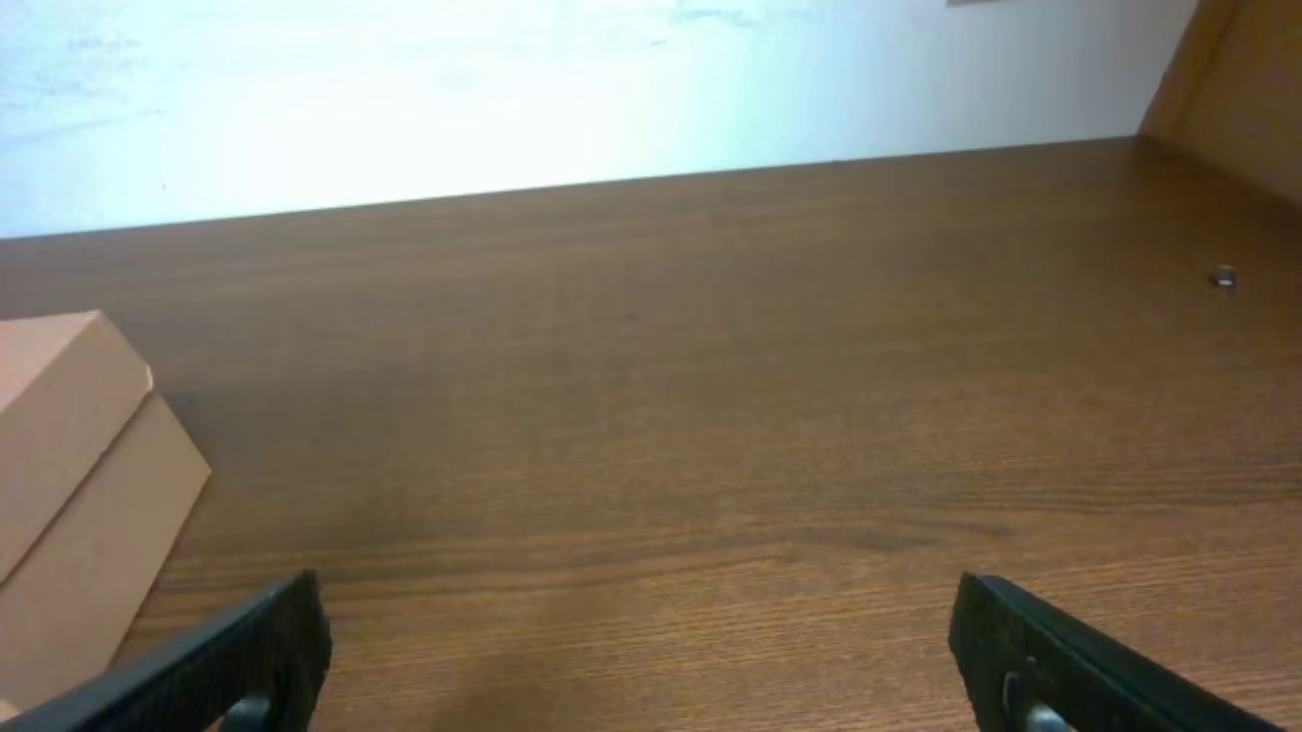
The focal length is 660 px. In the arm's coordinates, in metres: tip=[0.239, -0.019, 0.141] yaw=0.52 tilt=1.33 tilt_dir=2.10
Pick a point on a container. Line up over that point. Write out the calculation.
Container: pixel (74, 489)
Where the gripper would land: below the image
Gap right in the image ≈ -0.220 m
Gap up in the image ≈ 0.110 m
Image right, in the arm's axes = (cos(yaw), sin(yaw)) = (cos(0.52), sin(0.52)) = (0.868, 0.497)
Image up, in the arm's axes = (-sin(yaw), cos(yaw)) = (-0.497, 0.868)
Move = gap right × image right + gap up × image up = -0.220 × (0.868, 0.497) + 0.110 × (-0.497, 0.868) = (-0.246, -0.014) m
Target = tip + move = (0.239, -0.019) + (-0.246, -0.014) = (-0.007, -0.033) m
Length of the move = √((-0.246)² + (-0.014)²) = 0.246 m
Lined up already (within 0.02 m)? 0.246 ≥ 0.02, so no
